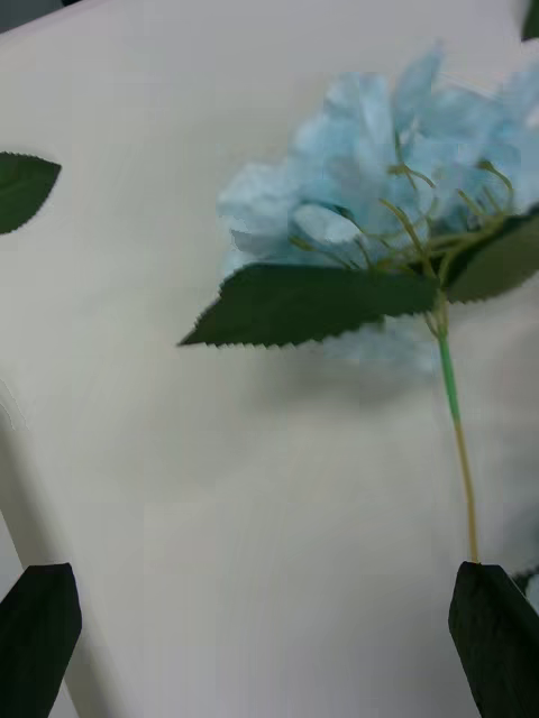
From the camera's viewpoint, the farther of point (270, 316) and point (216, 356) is point (216, 356).
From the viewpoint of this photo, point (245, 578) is 24.3 centimeters away.
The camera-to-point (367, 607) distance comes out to 24.2 centimeters.
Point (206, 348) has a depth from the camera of 25.4 centimeters.
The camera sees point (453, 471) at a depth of 24.9 centimeters.
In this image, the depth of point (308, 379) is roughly 25.3 centimeters.
